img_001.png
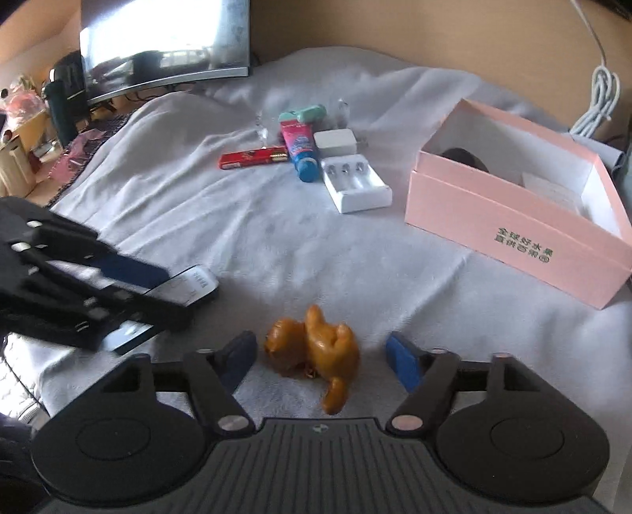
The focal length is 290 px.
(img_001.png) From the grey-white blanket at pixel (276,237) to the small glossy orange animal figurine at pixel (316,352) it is 12 cm.
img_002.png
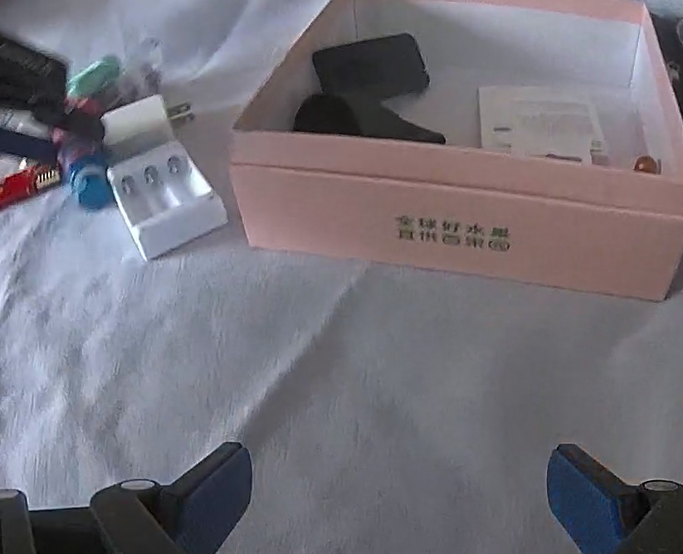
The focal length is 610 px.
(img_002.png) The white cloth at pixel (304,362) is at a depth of 26 cm.
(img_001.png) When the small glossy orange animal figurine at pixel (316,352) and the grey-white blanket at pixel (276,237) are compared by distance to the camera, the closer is the small glossy orange animal figurine.
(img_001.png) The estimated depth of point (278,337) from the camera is 14 cm.
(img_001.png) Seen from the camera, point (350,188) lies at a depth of 27 cm.
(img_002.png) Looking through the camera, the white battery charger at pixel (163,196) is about 34 cm away.
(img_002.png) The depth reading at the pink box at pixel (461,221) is 26 cm.
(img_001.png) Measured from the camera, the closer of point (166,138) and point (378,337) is point (378,337).
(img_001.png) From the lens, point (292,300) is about 19 cm away.
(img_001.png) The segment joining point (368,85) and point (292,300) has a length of 33 cm.
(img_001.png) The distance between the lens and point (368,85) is 35 cm.
